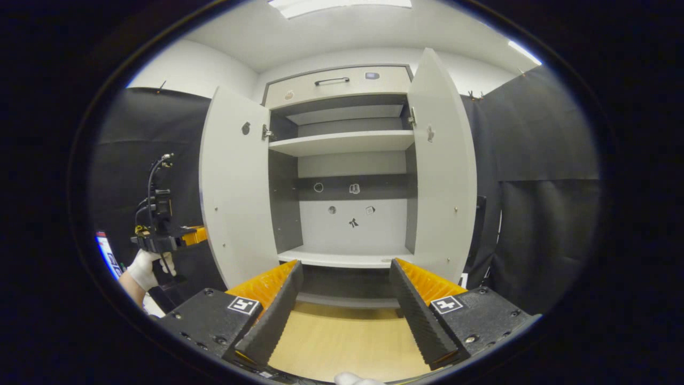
pixel (x=225, y=182) vs pixel (x=373, y=199), which is further away
Pixel (x=373, y=199)
pixel (x=482, y=253) vs pixel (x=459, y=122), which is further away
Pixel (x=482, y=253)
pixel (x=412, y=172) vs pixel (x=369, y=220), which is further away
Pixel (x=369, y=220)
What is the true 3D distance from pixel (x=412, y=172) to pixel (x=225, y=182)? Measure in cm.
About 59.1 cm
